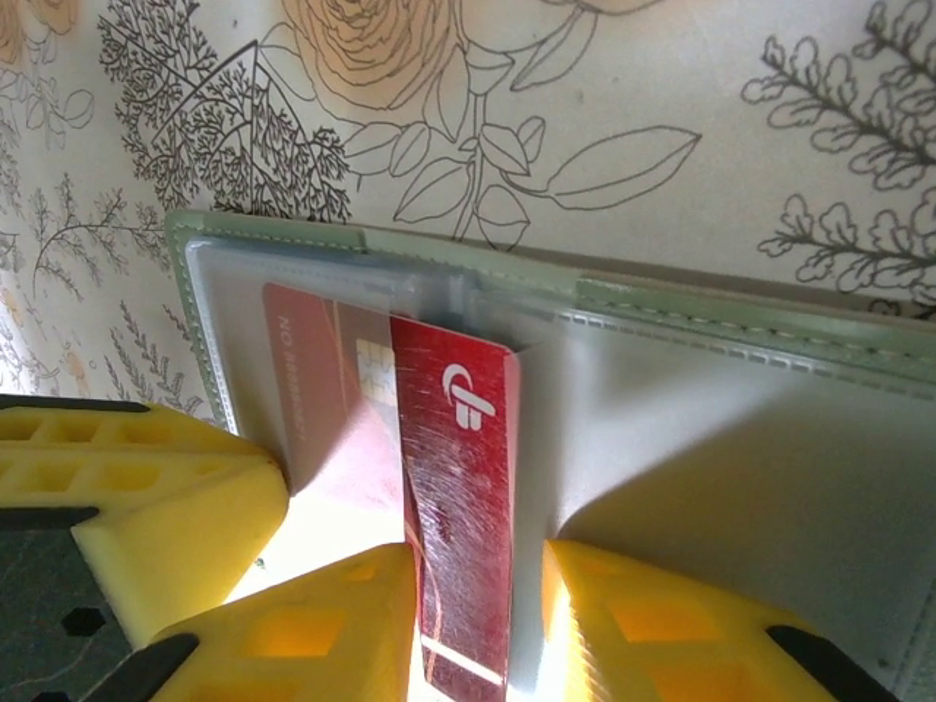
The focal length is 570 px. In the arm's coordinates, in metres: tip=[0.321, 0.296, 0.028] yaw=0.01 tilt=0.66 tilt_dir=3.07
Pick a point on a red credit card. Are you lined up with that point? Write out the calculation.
Red credit card: pixel (457, 483)
Spot straight below the gripper: (493, 554)
Gap right in the image ≈ -0.006 m
Gap up in the image ≈ 0.012 m
Image right, in the arm's axes = (cos(yaw), sin(yaw)) = (cos(0.01), sin(0.01)) = (1.000, 0.010)
Image up, in the arm's axes = (-sin(yaw), cos(yaw)) = (-0.010, 1.000)
Move = gap right * image right + gap up * image up = -0.006 * (1.000, 0.010) + 0.012 * (-0.010, 1.000) = (-0.006, 0.012) m
Goal = tip + move = (0.321, 0.296) + (-0.006, 0.012) = (0.315, 0.308) m
Distance to move = sqrt((-0.006)^2 + 0.012^2) = 0.013 m
Lined up (within 0.02 m)? 0.013 < 0.02, so yes
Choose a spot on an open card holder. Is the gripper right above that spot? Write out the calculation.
Open card holder: pixel (702, 315)
Spot straight below the gripper: (493, 554)
Gap right in the image ≈ 0.026 m
Gap up in the image ≈ 0.046 m
Image right, in the arm's axes = (cos(yaw), sin(yaw)) = (cos(0.01), sin(0.01)) = (1.000, 0.010)
Image up, in the arm's axes = (-sin(yaw), cos(yaw)) = (-0.010, 1.000)
Move = gap right * image right + gap up * image up = 0.026 * (1.000, 0.010) + 0.046 * (-0.010, 1.000) = (0.026, 0.046) m
Goal = tip + move = (0.321, 0.296) + (0.026, 0.046) = (0.347, 0.342) m
Distance to move = sqrt(0.026^2 + 0.046^2) = 0.053 m
Lined up (within 0.02 m)? 0.053 >= 0.02, so no
